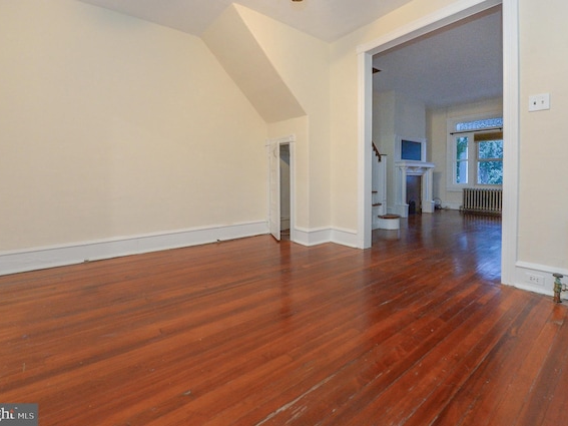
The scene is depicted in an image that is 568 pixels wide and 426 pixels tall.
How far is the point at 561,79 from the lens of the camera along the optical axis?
7.37ft

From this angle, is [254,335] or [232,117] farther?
[232,117]

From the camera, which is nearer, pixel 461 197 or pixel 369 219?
pixel 369 219

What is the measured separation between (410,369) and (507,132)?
7.26 ft

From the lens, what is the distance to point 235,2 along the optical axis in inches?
136

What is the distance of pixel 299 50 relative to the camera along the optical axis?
407 centimetres

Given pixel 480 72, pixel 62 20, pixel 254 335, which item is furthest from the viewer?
pixel 480 72

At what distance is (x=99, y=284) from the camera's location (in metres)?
2.86

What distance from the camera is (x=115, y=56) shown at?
3677 mm

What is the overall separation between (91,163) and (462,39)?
18.6 ft

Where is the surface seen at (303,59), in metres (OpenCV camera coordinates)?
(0.27, -2.13, 4.12)

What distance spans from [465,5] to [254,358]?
3571 mm

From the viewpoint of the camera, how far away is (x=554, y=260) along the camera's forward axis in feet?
7.67

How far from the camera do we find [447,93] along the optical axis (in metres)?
7.53

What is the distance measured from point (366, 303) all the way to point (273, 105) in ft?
10.9

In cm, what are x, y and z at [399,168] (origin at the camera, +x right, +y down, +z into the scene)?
(289, -111, 736)

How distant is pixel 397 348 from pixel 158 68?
4.23m

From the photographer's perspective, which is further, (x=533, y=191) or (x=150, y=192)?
(x=150, y=192)

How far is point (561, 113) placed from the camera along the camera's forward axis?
7.40 ft

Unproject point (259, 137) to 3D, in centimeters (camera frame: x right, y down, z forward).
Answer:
(-40, -127, 500)

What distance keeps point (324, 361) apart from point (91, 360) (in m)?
1.27

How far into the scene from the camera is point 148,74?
391cm

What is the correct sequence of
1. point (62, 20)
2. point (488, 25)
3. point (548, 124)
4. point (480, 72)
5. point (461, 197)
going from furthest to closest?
point (461, 197) → point (480, 72) → point (488, 25) → point (62, 20) → point (548, 124)
